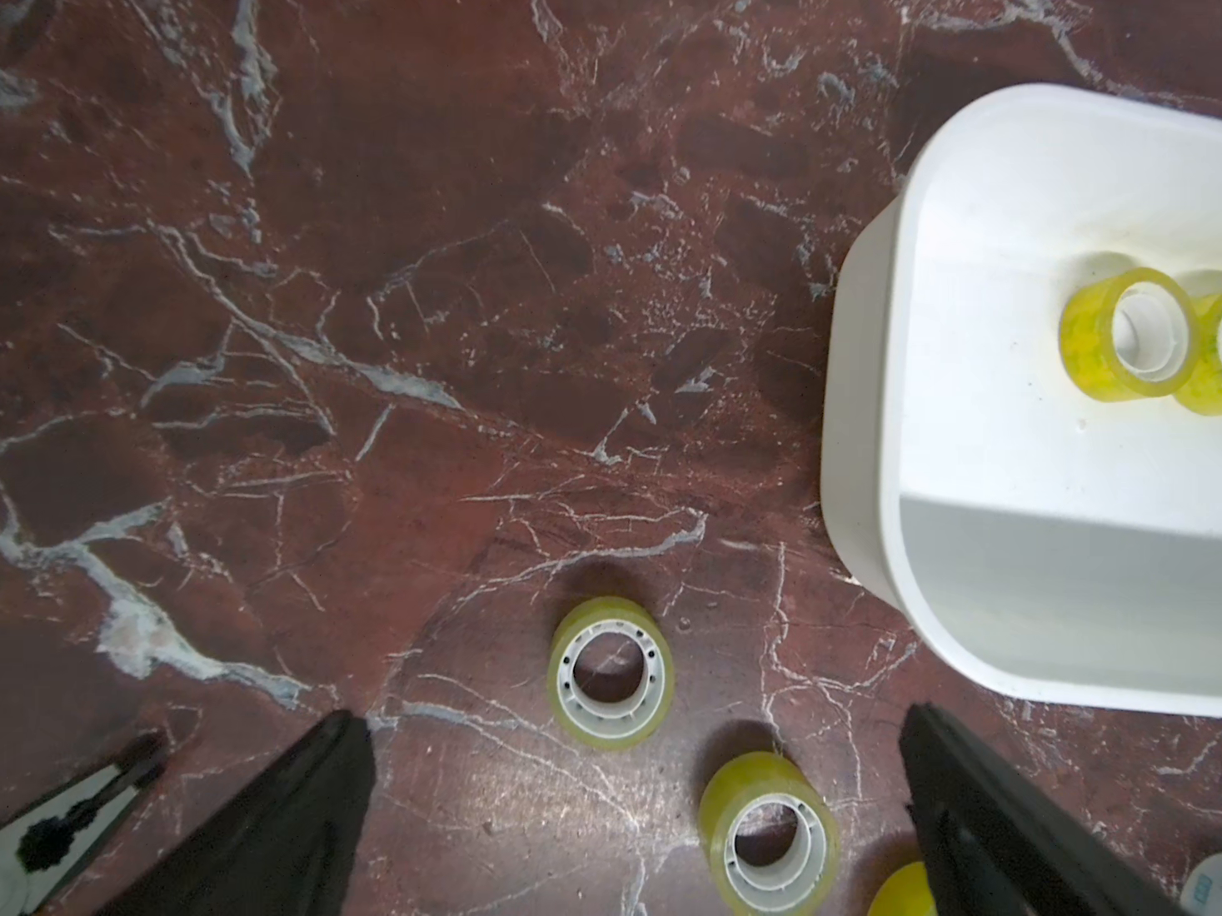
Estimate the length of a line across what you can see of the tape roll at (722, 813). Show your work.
Actual size ≈ 4.5 cm
Opposite edges: (706, 855), (833, 816)
Size in the image = √((833 − 706)² + (855 − 816)²) = 133 px
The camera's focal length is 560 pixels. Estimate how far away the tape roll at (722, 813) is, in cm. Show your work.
Depth = focal length × actual size / size in the image = 560 × 4.5 / 133 = 18.9 cm
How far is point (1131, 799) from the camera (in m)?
0.225
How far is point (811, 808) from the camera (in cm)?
19.1
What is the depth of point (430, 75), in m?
0.206
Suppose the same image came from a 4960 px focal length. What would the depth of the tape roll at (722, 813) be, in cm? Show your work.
Depth = focal length × actual size / size in the image = 4960 × 4.5 / 133 = 167.8 cm
